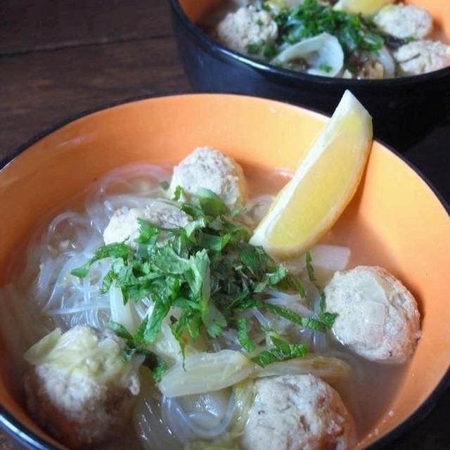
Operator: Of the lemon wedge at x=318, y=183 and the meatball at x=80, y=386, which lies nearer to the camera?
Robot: The closer one is the meatball.
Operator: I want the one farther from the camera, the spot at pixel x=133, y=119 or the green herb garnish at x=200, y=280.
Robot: The spot at pixel x=133, y=119 is further.
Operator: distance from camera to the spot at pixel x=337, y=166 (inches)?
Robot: It's 14.3 in away.
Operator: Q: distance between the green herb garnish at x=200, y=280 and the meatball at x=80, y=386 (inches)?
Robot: 2.0 in or so.
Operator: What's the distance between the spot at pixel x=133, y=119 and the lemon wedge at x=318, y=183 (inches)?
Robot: About 3.0 in apart.
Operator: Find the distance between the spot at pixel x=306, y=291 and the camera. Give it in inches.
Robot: Maybe 13.7 in.
